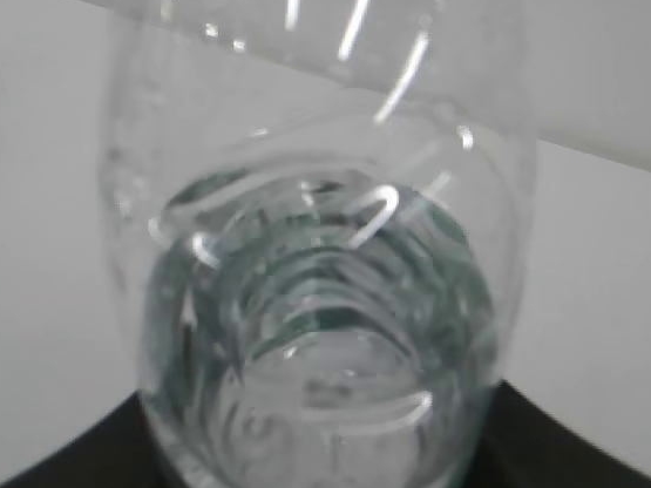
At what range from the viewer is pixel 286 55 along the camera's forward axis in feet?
1.233

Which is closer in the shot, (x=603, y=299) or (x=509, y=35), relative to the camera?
(x=603, y=299)

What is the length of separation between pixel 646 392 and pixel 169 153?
25.4cm

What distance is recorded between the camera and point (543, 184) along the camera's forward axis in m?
0.366

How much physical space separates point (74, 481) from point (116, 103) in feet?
1.018

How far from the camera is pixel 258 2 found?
364 millimetres

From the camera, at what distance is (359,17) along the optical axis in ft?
1.174

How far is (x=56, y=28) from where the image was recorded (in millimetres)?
414

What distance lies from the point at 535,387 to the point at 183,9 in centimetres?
31.0

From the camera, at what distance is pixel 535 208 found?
0.344 m

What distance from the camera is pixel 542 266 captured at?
306 millimetres

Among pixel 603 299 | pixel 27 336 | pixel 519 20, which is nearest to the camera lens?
pixel 27 336

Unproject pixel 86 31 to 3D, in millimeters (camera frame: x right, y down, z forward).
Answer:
(-176, -157, 420)

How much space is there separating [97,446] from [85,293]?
0.604 feet

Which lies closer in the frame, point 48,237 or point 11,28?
point 48,237

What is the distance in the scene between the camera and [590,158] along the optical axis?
399 mm

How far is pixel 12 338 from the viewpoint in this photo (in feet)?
0.731

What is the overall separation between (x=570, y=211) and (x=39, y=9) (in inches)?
15.97

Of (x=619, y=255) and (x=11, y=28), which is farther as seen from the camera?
(x=11, y=28)

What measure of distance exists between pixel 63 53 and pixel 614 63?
0.367 m

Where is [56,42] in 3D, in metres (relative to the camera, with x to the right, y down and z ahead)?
(-0.188, -0.141, 0.400)

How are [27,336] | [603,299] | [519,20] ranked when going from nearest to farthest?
[27,336], [603,299], [519,20]

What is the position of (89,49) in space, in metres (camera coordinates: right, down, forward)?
(-0.166, -0.136, 0.401)
